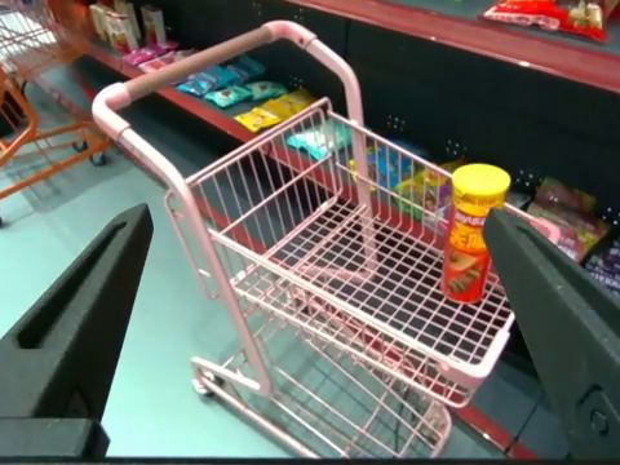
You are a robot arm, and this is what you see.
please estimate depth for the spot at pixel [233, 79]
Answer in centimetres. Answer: Approx. 143.6 cm
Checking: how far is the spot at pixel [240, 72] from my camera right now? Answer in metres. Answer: Approx. 1.467 m
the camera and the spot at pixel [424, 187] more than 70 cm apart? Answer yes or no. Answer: Yes
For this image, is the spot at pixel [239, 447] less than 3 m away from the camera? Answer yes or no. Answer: Yes
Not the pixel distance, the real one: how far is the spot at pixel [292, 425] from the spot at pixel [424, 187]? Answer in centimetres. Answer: Approx. 69.1 cm
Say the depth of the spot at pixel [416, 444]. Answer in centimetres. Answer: Approx. 102.8 cm
